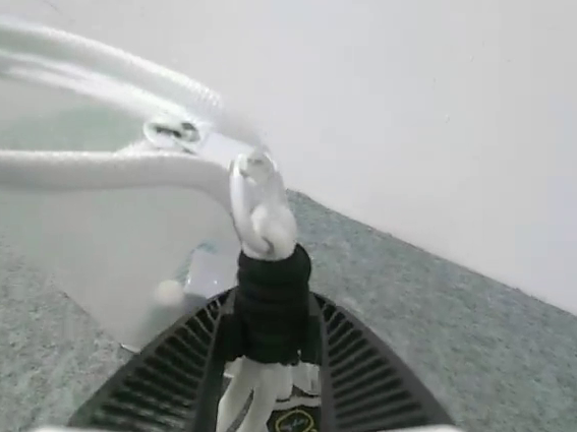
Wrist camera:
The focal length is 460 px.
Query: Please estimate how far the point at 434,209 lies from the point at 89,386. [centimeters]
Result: 31.0 cm.
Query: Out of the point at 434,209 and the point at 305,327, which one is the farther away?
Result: The point at 434,209.
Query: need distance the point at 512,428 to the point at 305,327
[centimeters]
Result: 20.1 cm.
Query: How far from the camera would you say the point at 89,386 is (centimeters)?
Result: 25.1 cm.
